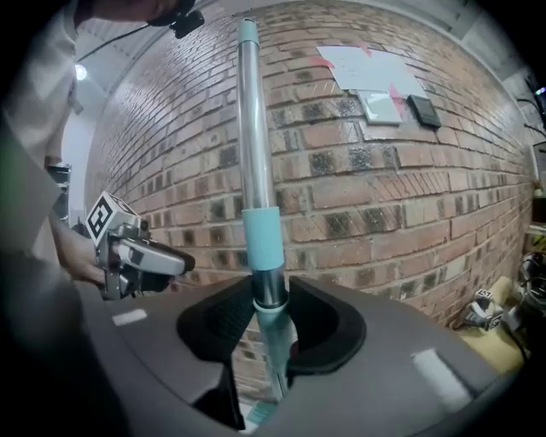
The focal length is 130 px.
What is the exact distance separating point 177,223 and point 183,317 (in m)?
0.37

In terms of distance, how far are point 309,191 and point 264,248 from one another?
0.608ft

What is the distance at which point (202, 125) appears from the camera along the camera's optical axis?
0.29m

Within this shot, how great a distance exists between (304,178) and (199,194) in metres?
0.26

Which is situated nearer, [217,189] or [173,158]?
[217,189]

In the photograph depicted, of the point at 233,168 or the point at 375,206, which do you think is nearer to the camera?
the point at 375,206

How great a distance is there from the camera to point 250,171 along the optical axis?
0.08 metres

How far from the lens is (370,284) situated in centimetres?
21.8

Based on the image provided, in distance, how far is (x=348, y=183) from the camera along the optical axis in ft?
0.73

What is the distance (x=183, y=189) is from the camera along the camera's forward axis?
0.31 meters

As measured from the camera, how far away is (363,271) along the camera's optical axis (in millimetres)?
222

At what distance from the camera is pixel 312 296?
0.07m

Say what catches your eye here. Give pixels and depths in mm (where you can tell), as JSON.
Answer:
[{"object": "mop handle", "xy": [252, 154], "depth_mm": 82}, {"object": "small dark box", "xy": [425, 112]}]

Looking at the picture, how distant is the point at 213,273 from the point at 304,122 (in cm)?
41.6

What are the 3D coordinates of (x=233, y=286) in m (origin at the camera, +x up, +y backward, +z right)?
(-0.048, -0.077, -0.027)

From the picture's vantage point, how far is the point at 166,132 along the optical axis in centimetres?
32.8

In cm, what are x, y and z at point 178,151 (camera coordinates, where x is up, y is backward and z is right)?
(18.9, -31.3, -28.6)

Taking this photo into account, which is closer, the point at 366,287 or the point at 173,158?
the point at 366,287
